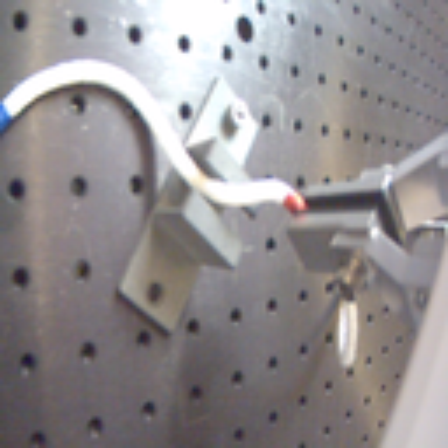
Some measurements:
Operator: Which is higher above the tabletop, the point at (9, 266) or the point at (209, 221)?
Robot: The point at (209, 221)
